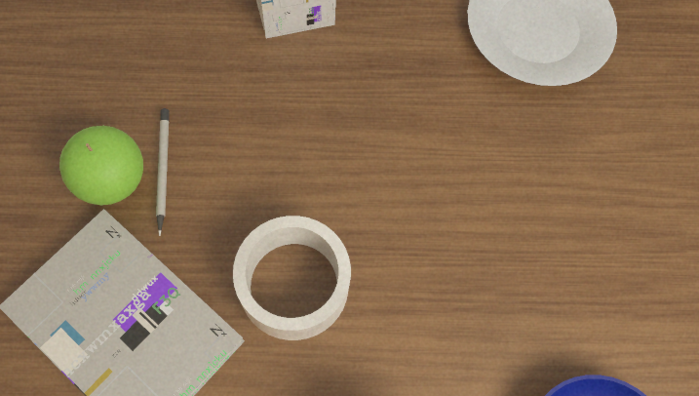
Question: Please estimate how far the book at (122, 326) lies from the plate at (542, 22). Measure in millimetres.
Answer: Estimated: 500 millimetres.

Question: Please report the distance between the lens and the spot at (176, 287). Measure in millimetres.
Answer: The depth is 581 millimetres.

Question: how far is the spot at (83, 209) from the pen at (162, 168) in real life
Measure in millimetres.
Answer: Looks like 80 millimetres.

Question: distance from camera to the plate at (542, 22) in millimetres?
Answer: The depth is 707 millimetres.

